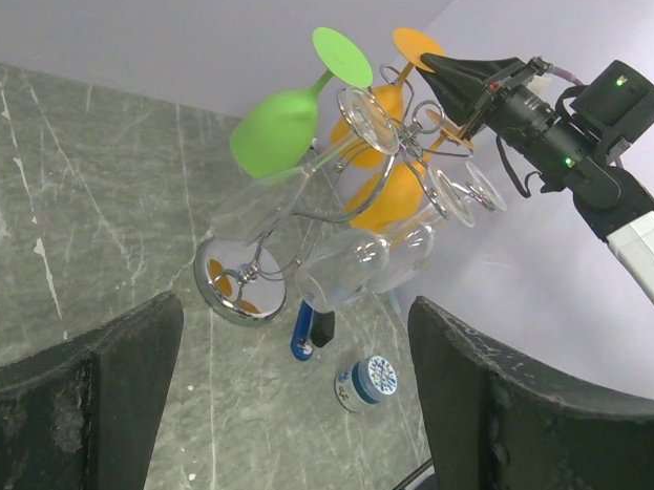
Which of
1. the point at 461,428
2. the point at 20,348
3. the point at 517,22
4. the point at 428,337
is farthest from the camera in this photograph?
the point at 517,22

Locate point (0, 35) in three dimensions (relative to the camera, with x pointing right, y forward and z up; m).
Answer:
(-0.410, 0.551, 0.263)

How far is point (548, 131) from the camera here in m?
0.480

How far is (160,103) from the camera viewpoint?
0.752 metres

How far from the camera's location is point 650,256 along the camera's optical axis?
0.437 m

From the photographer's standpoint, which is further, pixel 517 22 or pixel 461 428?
pixel 517 22

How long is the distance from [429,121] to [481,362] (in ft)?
1.416

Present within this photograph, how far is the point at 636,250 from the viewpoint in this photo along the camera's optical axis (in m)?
0.444

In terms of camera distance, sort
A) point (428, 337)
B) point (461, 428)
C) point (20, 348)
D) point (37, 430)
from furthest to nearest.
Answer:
point (20, 348), point (428, 337), point (461, 428), point (37, 430)

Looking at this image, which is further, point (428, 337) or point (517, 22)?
point (517, 22)

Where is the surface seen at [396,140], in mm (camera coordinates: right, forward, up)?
(63, 419, 96)

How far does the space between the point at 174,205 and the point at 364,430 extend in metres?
0.432

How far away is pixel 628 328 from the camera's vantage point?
2.309 ft

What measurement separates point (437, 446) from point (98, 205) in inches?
22.08

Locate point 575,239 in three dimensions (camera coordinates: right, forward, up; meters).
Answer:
(0.405, 0.748, 0.008)

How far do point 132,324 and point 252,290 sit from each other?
0.534 m

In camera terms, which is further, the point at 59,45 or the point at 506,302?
the point at 506,302

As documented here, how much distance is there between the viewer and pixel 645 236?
0.440 metres

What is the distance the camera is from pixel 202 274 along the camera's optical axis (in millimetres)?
600

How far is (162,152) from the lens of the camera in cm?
69.3

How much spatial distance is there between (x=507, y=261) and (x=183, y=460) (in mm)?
620

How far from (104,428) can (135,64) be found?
71.3cm

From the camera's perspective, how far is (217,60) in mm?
746
